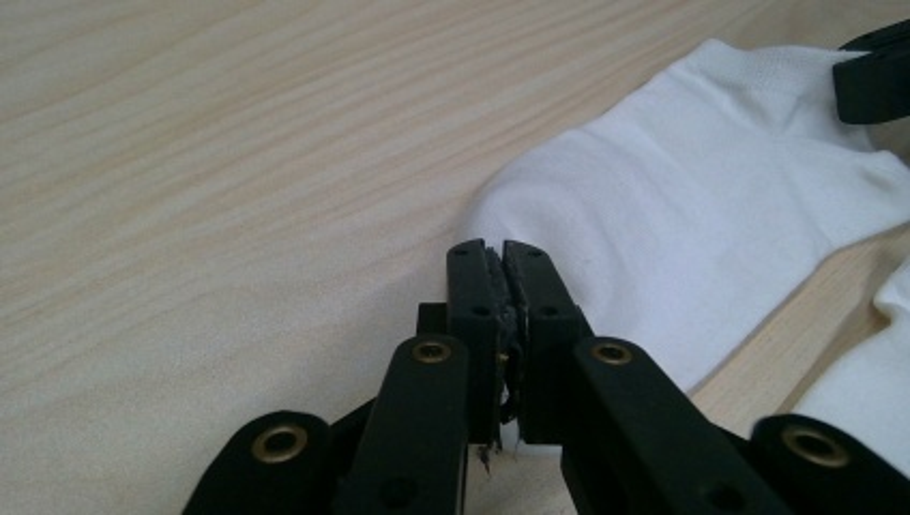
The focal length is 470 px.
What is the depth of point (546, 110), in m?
0.161
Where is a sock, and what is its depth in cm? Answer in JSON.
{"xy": [855, 398], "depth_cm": 11.8}
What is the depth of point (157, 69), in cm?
14.6
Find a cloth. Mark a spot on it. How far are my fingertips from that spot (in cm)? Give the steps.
Where the fingertips would meet: pixel (494, 288), depth ≈ 11.4 cm
Cloth: pixel (687, 202), depth ≈ 14.3 cm
Ahead = object depth - fingertip depth = 14.3 - 11.4 = 2.9 cm
Right of the fingertips ≈ 6.2 cm
Down from the fingertips ≈ -2.4 cm
Distance = √(ahead² + right² + down²) = √(2.9² + 6.2² + (-2.4)²) = 7.3 cm
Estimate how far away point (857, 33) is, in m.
0.214
